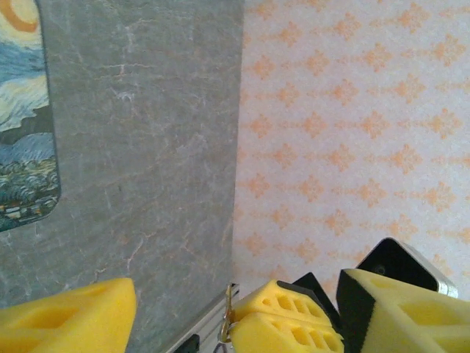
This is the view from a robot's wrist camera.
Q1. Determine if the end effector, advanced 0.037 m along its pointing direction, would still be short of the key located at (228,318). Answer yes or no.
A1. No

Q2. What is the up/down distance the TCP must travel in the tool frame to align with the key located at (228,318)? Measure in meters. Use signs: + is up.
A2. -0.045

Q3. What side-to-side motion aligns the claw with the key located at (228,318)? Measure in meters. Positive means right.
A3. -0.003

